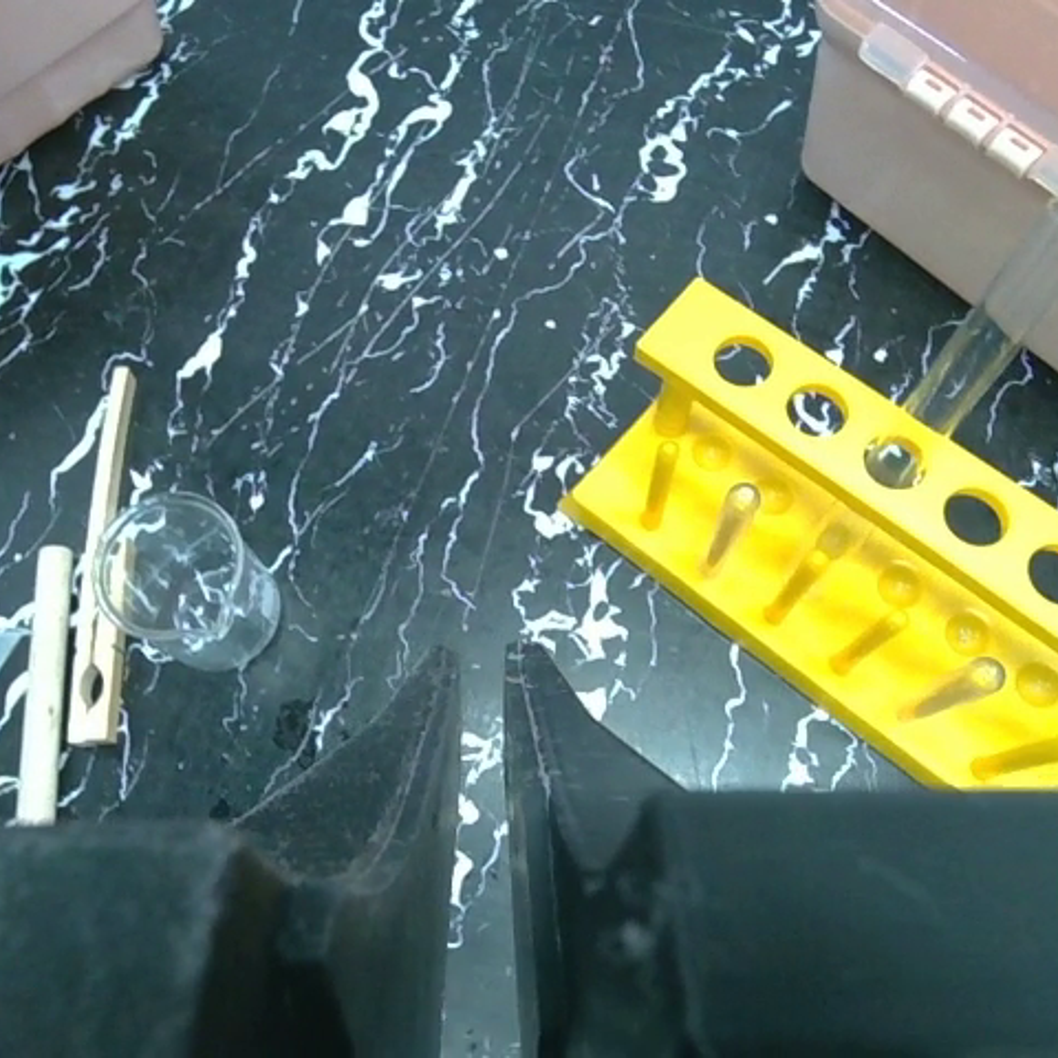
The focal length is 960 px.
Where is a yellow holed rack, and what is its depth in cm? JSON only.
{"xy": [981, 677], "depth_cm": 30.8}
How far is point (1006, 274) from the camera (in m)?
0.268
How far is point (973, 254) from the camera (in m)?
0.419
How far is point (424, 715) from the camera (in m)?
0.119
